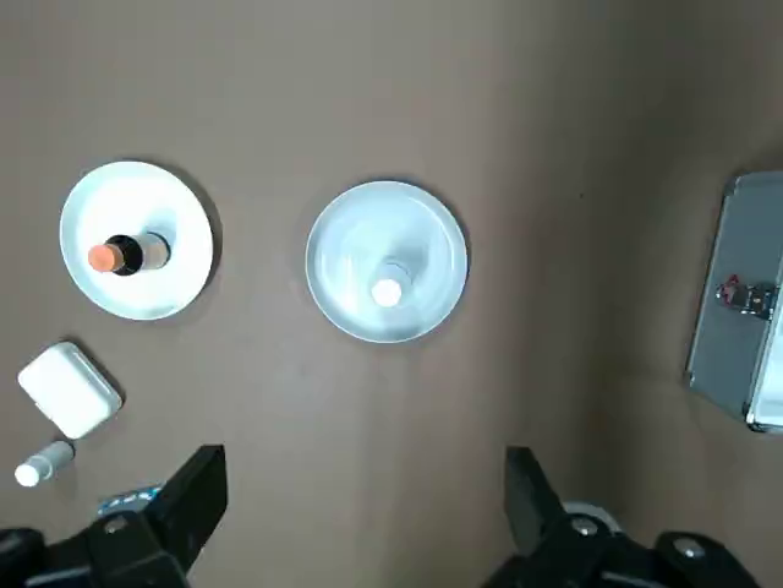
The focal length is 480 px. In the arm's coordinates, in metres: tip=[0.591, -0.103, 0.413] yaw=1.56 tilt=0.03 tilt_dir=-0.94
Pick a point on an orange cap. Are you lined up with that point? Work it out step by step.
Orange cap: at (104, 257)
Where the gripper would land: (402, 292)
Error right in the image ≈ -0.296 m
Error up in the image ≈ 0.047 m
Image right, in the arm's axes = (cos(yaw), sin(yaw)) = (cos(1.56), sin(1.56)) = (0.011, 1.000)
Image up, in the arm's axes = (-sin(yaw), cos(yaw)) = (-1.000, 0.011)
Move = error right × image right + error up × image up = -0.296 × (0.011, 1.000) + 0.047 × (-1.000, 0.011) = (-0.050, -0.295) m
New position = tip + move = (0.591, -0.103) + (-0.050, -0.295) = (0.541, -0.398) m
Length of the move = √((-0.050)² + (-0.295)²) = 0.299 m
Lined up (within 0.02 m)? 0.299 ≥ 0.02, so no
